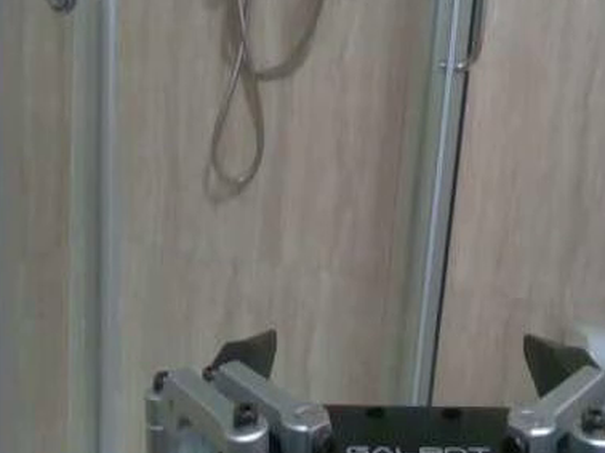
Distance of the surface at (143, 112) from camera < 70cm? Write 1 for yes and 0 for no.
0
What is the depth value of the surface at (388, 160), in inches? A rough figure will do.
48
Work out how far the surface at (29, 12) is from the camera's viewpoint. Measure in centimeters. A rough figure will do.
109
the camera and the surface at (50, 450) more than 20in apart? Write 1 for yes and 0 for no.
1
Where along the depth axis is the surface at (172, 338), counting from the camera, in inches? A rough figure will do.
53
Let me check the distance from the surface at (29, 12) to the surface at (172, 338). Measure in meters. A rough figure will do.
0.62
